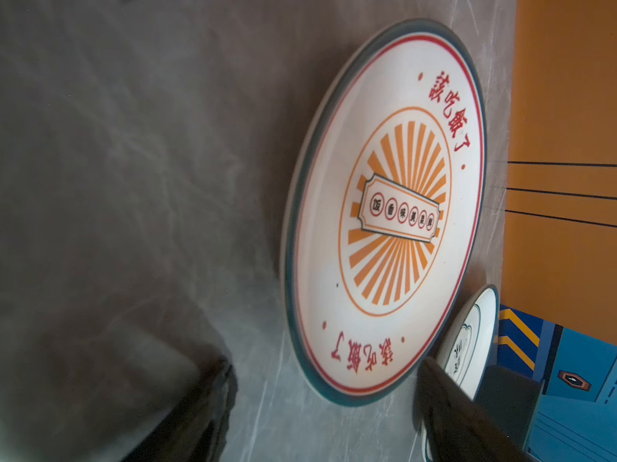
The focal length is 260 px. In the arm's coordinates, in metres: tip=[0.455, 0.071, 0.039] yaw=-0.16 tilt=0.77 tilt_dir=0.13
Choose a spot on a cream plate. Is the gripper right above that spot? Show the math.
Cream plate: at (382, 220)
Spot straight below the gripper: (307, 362)
Offset right in the image ~ 0.061 m
Offset up in the image ~ 0.041 m
Image right, in the arm's axes = (cos(yaw), sin(yaw)) = (cos(-0.16), sin(-0.16)) = (0.987, -0.159)
Image up, in the arm's axes = (-sin(yaw), cos(yaw)) = (0.159, 0.987)
Move = offset right * image right + offset up * image up = 0.061 * (0.987, -0.159) + 0.041 * (0.159, 0.987) = (0.067, 0.031) m
Goal = tip + move = (0.455, 0.071) + (0.067, 0.031) = (0.522, 0.102) m
Distance to move = sqrt(0.067**2 + 0.031**2) = 0.074 m
Lined up (within 0.02 m)? 0.074 >= 0.02, so no
